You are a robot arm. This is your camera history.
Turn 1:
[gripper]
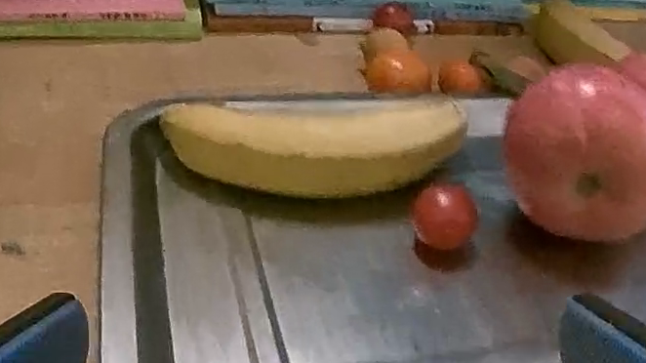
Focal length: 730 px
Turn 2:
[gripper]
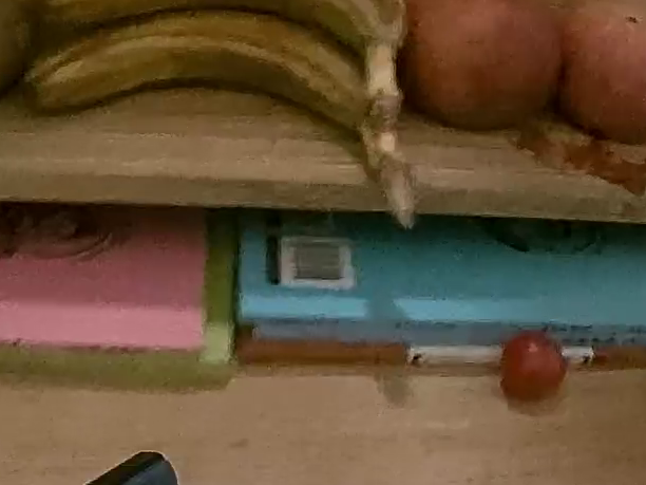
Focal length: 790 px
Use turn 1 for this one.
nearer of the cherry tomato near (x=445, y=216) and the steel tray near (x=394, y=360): steel tray
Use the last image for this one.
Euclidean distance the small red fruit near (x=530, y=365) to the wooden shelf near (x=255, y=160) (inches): 5.0
